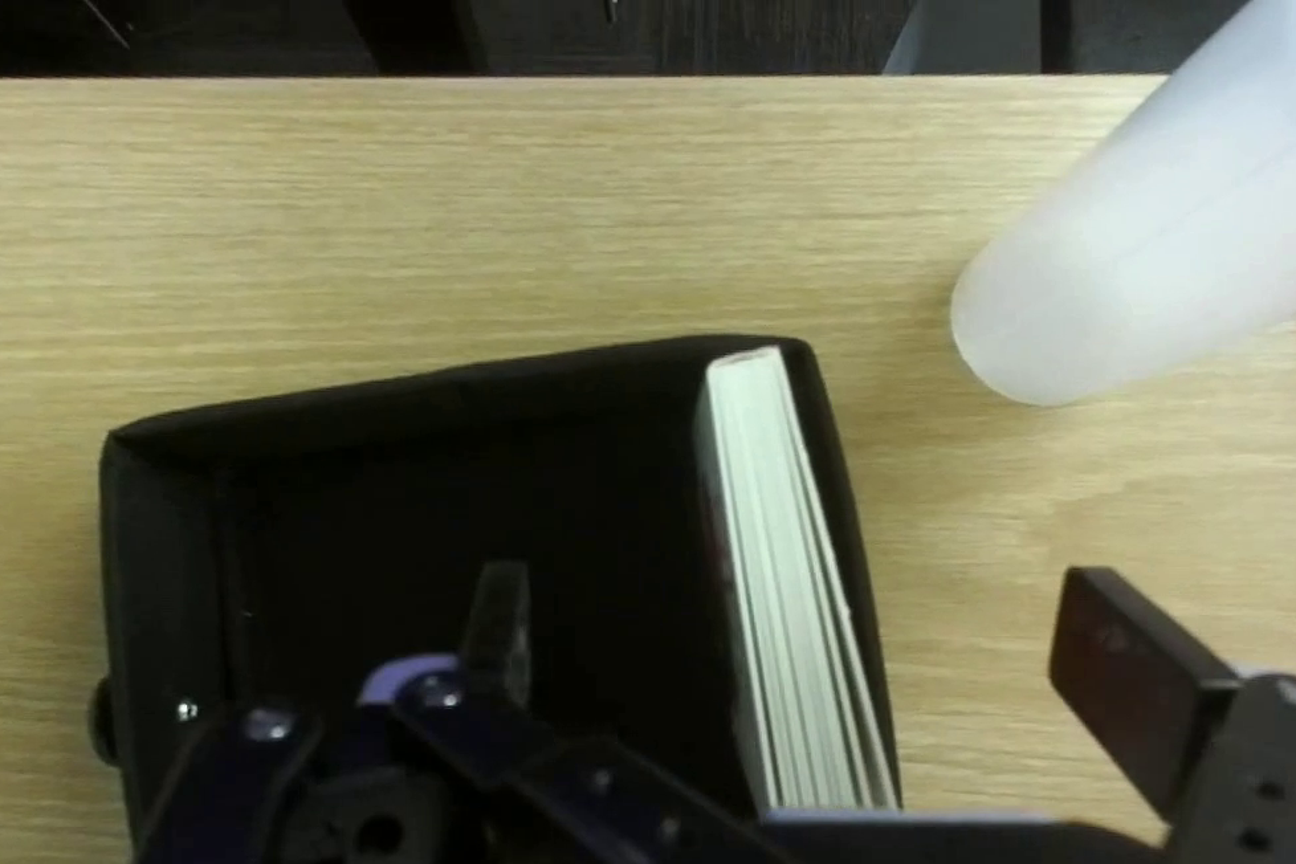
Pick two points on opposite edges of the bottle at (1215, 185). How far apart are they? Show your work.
Real span ≈ 5.0 cm
Edge pixels: (1171, 77), (1272, 322)
Span in pixels = sqrt((1272 - 1171)^2 + (322 - 77)^2) = 265 px
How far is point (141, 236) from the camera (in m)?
0.29
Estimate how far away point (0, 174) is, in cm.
29.7
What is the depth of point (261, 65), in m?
1.06
